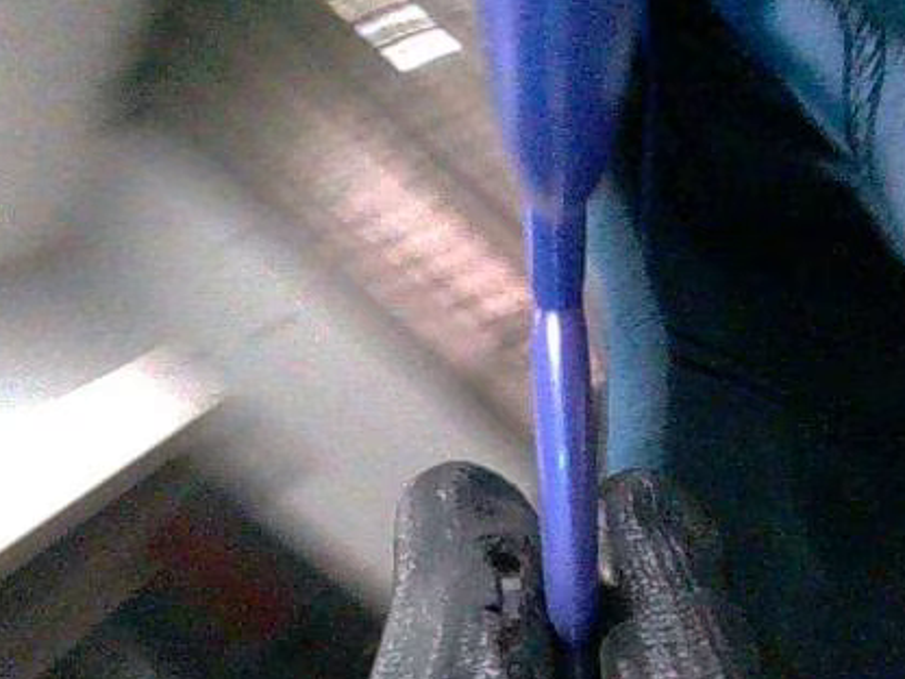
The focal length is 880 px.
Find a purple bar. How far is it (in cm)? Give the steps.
Location: (558, 329)
Endpoints: (557, 311), (576, 643)
Size in the image = √((576 - 557)² + (643 - 311)²) = 333 px
True size ≈ 2.8 cm
Depth = focal length · true size / size in the image = 880 · 2.8 / 333 = 7.4 cm
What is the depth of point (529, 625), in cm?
6.7
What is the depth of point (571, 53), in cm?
7.1
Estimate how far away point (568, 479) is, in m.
0.074
